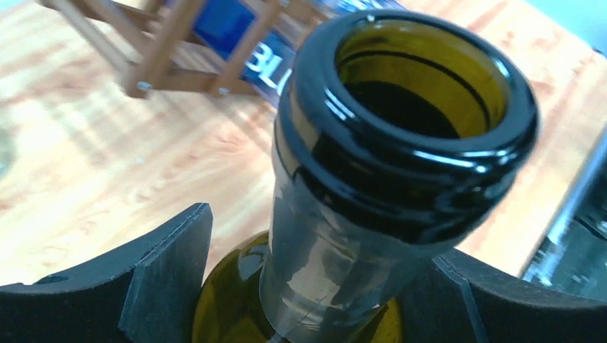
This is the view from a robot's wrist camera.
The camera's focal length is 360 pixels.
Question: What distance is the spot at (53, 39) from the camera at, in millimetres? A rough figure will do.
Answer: 461 mm

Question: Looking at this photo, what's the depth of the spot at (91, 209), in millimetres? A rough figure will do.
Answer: 383 mm

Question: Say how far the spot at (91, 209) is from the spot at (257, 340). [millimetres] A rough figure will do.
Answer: 351 mm

